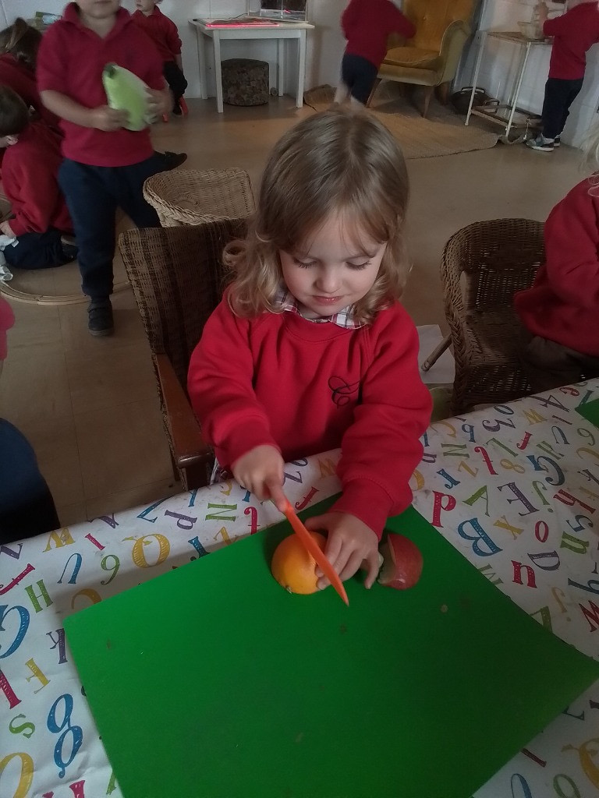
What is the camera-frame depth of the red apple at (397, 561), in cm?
60.1
